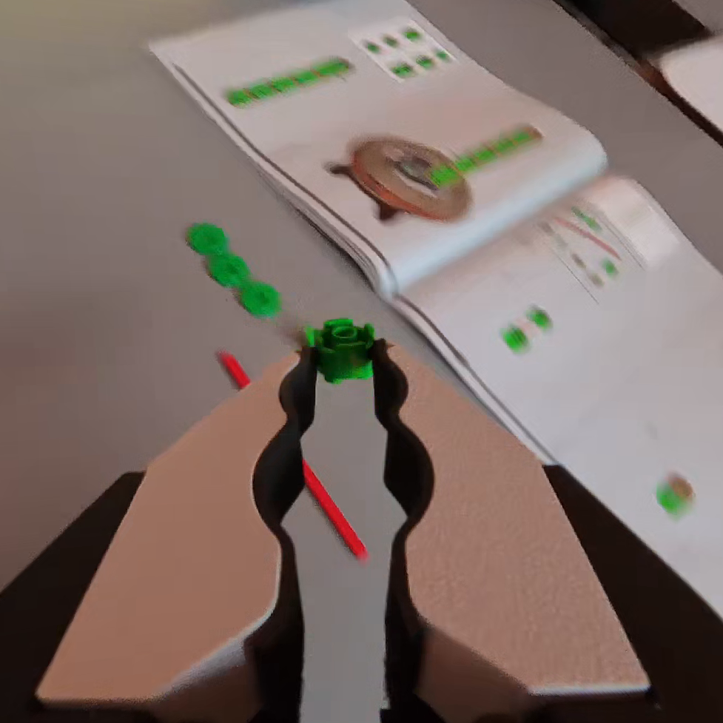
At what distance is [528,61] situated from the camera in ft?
1.329

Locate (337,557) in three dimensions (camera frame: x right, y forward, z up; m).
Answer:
(-0.008, 0.205, -0.070)

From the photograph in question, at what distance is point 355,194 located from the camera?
29.1 centimetres

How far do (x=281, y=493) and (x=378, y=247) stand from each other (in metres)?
0.181

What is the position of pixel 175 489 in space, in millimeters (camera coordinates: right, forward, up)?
(-29, 90, -20)

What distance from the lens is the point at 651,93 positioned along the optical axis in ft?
1.375

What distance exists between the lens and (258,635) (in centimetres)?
6.8

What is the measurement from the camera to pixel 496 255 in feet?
0.974

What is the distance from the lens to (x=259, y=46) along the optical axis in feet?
1.144

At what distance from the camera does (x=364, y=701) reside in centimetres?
18.2

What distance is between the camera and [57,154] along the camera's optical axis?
0.903 ft

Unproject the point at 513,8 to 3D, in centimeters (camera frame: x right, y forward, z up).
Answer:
(10.5, 43.7, 24.2)

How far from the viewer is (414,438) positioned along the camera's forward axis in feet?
0.333
